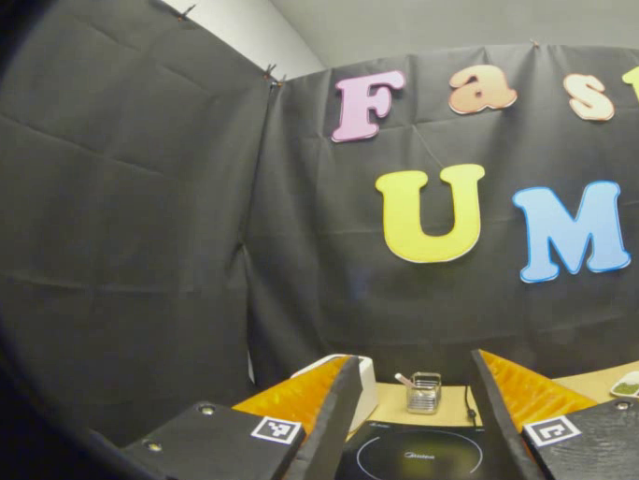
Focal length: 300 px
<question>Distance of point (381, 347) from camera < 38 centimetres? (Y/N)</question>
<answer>N</answer>
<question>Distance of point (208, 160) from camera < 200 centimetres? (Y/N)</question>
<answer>Y</answer>
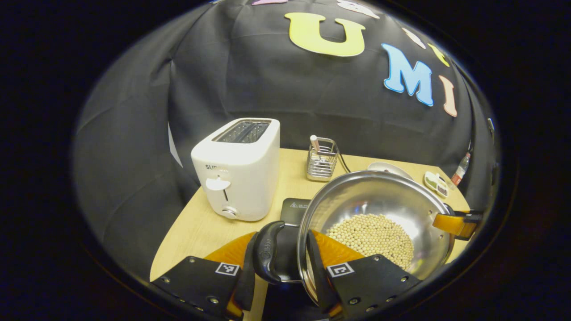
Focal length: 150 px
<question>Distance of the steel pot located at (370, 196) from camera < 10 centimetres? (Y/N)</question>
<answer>N</answer>
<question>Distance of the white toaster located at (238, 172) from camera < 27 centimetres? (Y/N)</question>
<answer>Y</answer>
